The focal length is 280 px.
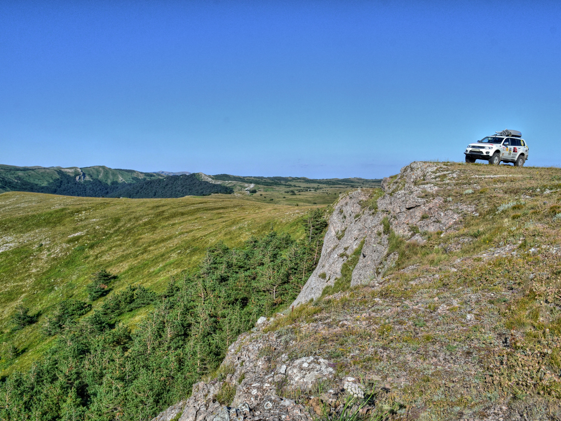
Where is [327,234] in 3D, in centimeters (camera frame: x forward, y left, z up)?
(4608, -776, -394)

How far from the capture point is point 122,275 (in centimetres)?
6824

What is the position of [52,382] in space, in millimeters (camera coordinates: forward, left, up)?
(33696, 26957, -20378)

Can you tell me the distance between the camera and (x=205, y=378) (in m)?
14.6

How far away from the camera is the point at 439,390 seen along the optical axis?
26.8 feet

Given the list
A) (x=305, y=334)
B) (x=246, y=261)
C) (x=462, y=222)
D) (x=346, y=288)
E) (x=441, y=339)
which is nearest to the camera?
(x=441, y=339)

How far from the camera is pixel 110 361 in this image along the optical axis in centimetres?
3354

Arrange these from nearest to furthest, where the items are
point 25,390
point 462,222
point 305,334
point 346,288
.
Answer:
point 305,334, point 462,222, point 346,288, point 25,390

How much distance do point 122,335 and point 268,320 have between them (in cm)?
3070

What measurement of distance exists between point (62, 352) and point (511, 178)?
58.2 metres

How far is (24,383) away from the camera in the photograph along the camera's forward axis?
33228mm

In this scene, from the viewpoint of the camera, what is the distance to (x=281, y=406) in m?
8.98

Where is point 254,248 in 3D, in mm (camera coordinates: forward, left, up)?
(60005, 5411, -8259)

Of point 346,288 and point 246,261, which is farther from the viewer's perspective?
point 246,261

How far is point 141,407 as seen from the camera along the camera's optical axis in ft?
74.8

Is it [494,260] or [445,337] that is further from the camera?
[494,260]

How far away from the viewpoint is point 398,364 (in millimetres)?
9690

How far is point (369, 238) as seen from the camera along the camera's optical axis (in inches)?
1134

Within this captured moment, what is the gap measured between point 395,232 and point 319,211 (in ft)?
114

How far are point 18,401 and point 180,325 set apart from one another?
16115 millimetres

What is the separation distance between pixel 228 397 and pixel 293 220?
60534 millimetres

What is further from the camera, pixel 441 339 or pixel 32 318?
pixel 32 318

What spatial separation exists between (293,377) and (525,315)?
8705 mm
